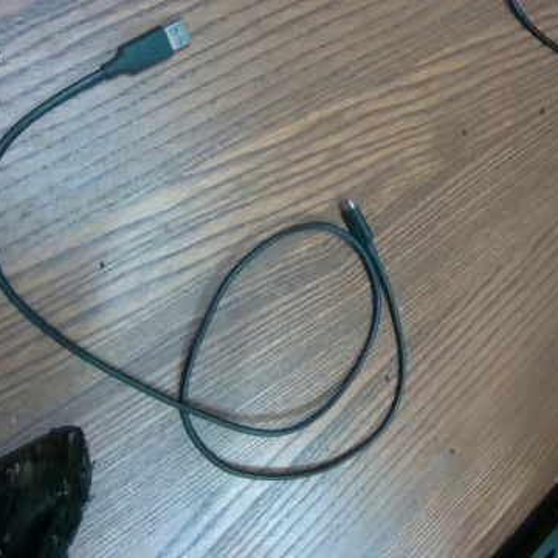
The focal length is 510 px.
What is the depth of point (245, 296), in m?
0.294
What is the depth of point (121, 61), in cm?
24.9
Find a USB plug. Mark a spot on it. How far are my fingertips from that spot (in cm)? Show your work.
Where the fingertips would meet: pixel (337, 458), depth ~ 9.5 cm
USB plug: pixel (149, 48), depth ~ 25.3 cm
Ahead = object depth - fingertip depth = 25.3 - 9.5 = 15.8 cm
Right of the fingertips ~ -9.7 cm
Down from the fingertips ~ -15.0 cm
Total distance = sqrt(ahead**2 + right**2 + down**2) = sqrt(15.8**2 + (-9.7)**2 + (-15.0)**2) = 23.8 cm
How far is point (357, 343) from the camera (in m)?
0.333
